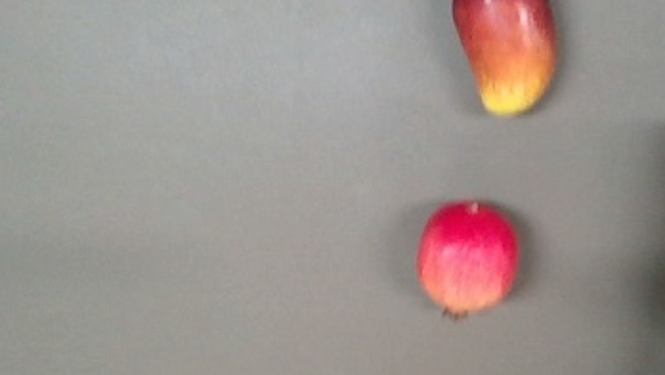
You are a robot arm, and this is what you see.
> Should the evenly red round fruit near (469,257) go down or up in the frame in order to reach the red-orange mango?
up
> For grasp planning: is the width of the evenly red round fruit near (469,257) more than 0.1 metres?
no
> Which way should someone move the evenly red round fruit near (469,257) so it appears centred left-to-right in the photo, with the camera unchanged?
left
